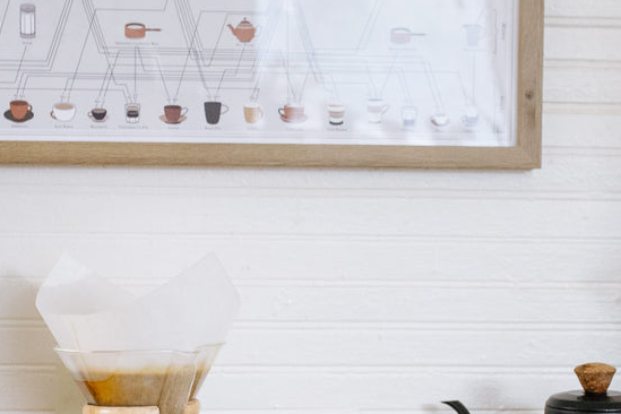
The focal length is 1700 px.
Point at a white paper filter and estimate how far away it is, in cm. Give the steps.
Position in the image: (138, 316)
Edge pixels: (37, 310), (239, 305)
Apparent span = sqrt((239 - 37)^2 + (310 - 305)^2) = 202 px
Real span ≈ 15.2 cm
Distance from the camera = focal length * real span / apparent span = 1700 * 15.2 / 202 = 127.9 cm
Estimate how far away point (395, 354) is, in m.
1.391
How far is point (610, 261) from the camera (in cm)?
140.2
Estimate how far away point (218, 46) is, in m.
1.345
